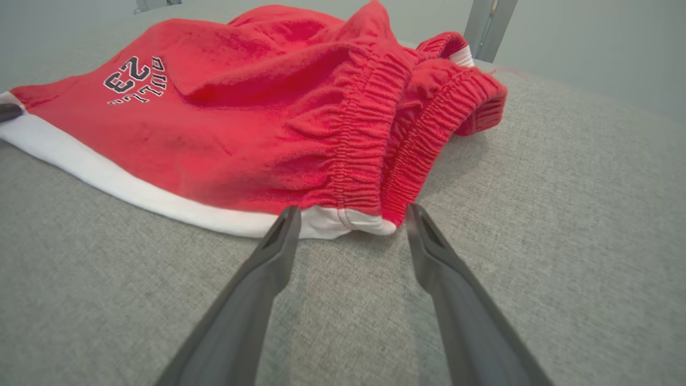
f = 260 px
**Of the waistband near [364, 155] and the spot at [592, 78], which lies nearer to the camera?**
the waistband near [364, 155]

